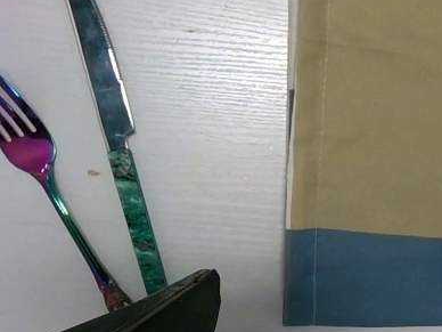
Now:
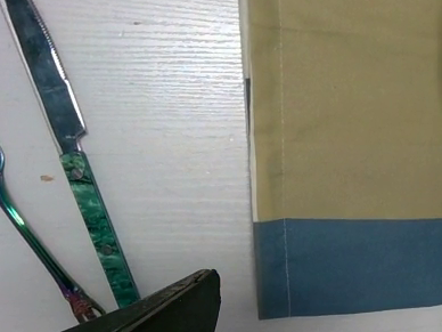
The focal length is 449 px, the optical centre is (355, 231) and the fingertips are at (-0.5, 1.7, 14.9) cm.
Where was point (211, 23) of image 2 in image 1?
[261, 35]
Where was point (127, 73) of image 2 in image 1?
[177, 78]
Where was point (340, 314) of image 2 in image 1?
[362, 326]
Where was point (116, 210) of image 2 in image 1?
[155, 208]
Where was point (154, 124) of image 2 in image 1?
[198, 128]
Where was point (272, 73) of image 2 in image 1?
[316, 86]
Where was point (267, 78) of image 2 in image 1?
[310, 90]
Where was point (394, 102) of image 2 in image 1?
[432, 121]
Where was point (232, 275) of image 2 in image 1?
[261, 280]
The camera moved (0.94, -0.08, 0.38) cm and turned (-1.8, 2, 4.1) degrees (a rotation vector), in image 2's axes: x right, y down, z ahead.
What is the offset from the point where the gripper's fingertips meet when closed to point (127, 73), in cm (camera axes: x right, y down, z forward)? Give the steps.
In image 1: (177, 78)
Lens distortion: small, but the parallax is too slight for a reliable depth
Depth by eye ≈ 25.4 cm
Right of the camera ≈ -13.1 cm
Down from the camera ≈ -9.0 cm
From the fingertips = (right, down, depth) - fingertips = (-13.1, -9.0, 25.4) - (-0.5, 1.7, 14.9) = (-12.6, -10.7, 10.5) cm
Is that point where the fingertips would close? no
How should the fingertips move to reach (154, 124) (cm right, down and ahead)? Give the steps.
In image 1: (198, 128)
Lens distortion: small, but the parallax is too slight for a reliable depth
Depth by eye ≈ 26.2 cm
Right of the camera ≈ -11.9 cm
Down from the camera ≈ -6.3 cm
From the fingertips = (right, down, depth) - fingertips = (-11.9, -6.3, 26.2) - (-0.5, 1.7, 14.9) = (-11.4, -8.0, 11.3) cm
Is that point where the fingertips would close? no
